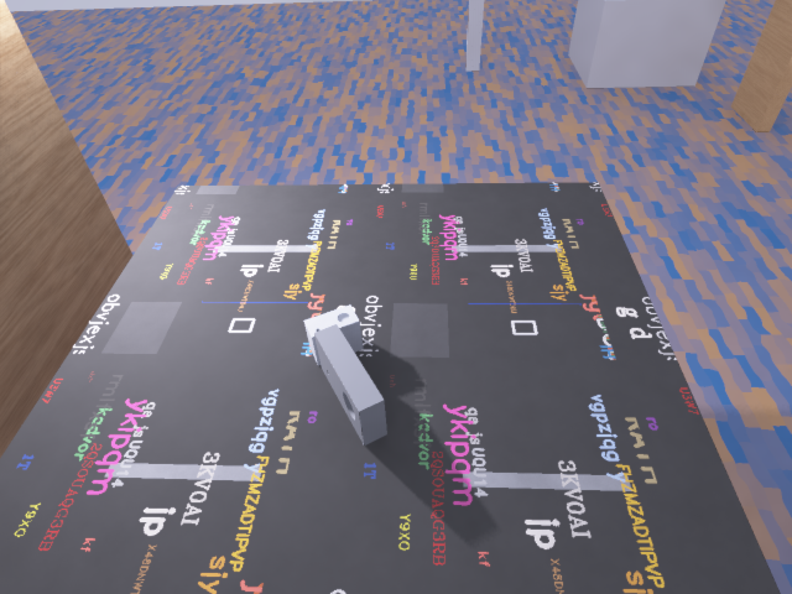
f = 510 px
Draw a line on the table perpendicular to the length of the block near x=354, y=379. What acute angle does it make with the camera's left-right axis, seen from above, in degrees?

26°

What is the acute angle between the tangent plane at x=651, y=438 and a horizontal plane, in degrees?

0°

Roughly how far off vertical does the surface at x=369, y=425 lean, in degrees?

0°

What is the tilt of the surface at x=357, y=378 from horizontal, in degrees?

0°

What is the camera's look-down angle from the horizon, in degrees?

44°

